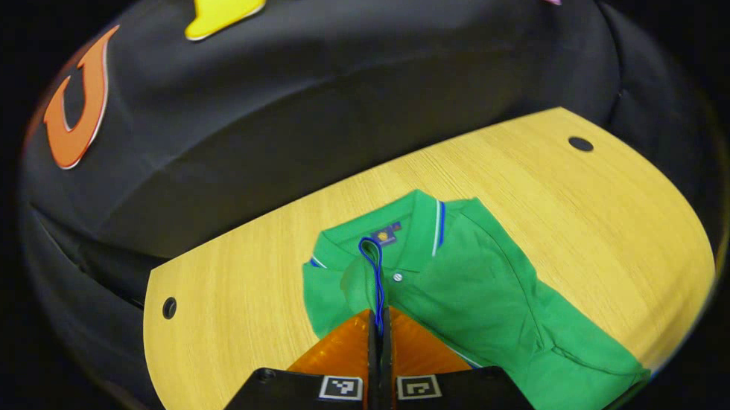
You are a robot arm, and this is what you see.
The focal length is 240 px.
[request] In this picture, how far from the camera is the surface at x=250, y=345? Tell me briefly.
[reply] Looking through the camera, the surface at x=250, y=345 is about 0.216 m away.
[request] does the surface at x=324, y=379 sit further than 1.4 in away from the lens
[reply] Yes.
